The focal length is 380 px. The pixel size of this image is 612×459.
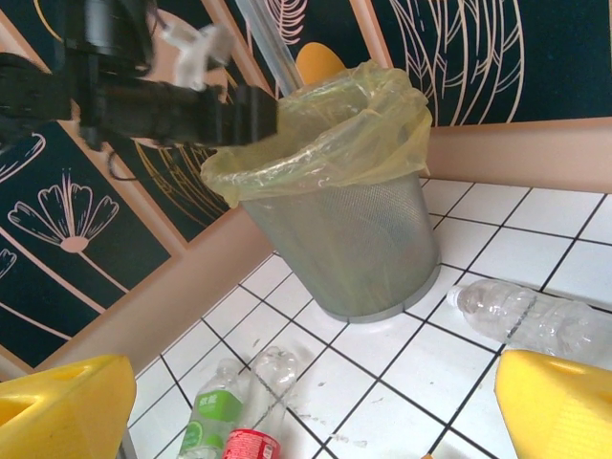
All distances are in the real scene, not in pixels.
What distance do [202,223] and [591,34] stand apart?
696 millimetres

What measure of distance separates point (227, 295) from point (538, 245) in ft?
1.842

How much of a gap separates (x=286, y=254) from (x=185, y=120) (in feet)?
0.714

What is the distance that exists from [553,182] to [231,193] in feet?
1.607

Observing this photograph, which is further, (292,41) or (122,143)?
(292,41)

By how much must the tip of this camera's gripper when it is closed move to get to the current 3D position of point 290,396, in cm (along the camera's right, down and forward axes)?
(-2.3, 18.4, 41.2)

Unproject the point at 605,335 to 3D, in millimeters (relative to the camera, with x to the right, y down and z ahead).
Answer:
(297, 101, 370)

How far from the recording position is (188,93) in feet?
1.268

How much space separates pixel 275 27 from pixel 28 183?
55.7 centimetres

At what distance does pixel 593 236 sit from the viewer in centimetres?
47.9

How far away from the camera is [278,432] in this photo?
0.469 metres

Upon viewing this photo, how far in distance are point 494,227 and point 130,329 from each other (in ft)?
2.278

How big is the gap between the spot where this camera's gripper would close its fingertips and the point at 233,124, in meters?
0.347

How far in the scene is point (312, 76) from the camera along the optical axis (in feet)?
2.683

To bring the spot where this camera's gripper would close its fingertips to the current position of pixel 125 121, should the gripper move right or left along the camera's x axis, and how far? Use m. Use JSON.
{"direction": "left", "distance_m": 0.166}

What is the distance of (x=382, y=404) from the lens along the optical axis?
0.435m

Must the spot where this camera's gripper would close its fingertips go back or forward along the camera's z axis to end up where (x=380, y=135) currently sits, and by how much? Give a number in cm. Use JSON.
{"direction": "forward", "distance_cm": 29.5}

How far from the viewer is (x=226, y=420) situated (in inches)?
18.57

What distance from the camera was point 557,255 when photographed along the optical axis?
1.582ft

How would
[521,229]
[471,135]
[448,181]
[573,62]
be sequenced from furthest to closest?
[448,181]
[471,135]
[521,229]
[573,62]

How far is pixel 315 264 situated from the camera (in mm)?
490

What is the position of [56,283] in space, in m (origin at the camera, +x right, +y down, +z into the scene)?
(-0.443, 0.089, 0.667)

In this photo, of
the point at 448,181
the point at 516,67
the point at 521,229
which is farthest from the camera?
the point at 448,181

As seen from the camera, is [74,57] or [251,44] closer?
[74,57]

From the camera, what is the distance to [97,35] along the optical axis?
0.318 metres

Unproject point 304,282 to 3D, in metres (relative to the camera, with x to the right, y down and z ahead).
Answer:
(-0.002, 0.072, 0.559)

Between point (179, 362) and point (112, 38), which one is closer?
point (112, 38)
